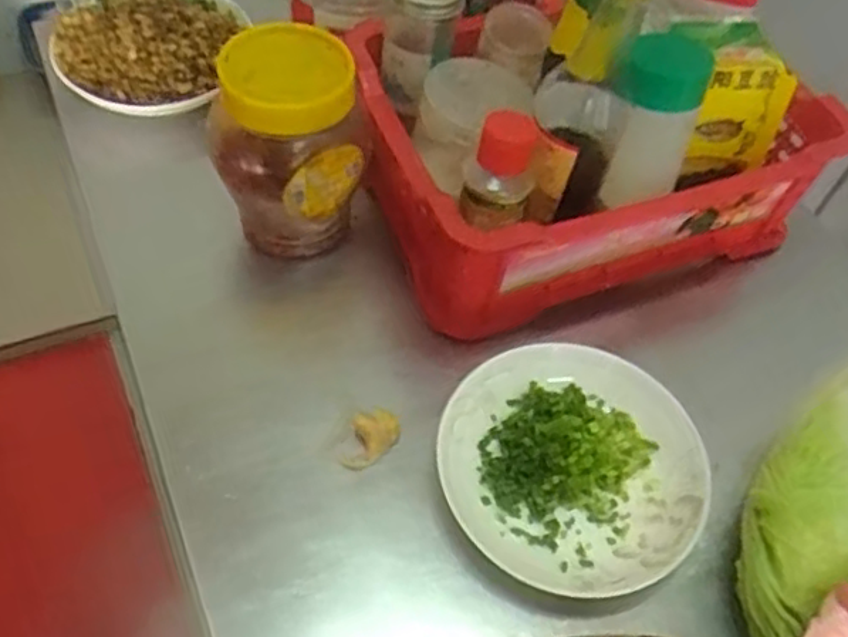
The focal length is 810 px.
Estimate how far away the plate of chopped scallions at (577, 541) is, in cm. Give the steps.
Edge pixels: (436, 470), (712, 472)
Actual size: about 18.9 cm
Apparent size = sqrt((712 - 436)^2 + (472 - 470)^2) = 276 px
Depth = focal length * actual size / apparent size = 810 * 18.9 / 276 = 55.5 cm
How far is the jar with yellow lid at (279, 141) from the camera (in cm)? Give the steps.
Edge pixels: (271, 23), (304, 259)
Actual size: about 18.1 cm
Apparent size = sqrt((304 - 271)^2 + (259 - 23)^2) = 238 px
Depth = focal length * actual size / apparent size = 810 * 18.1 / 238 = 61.6 cm
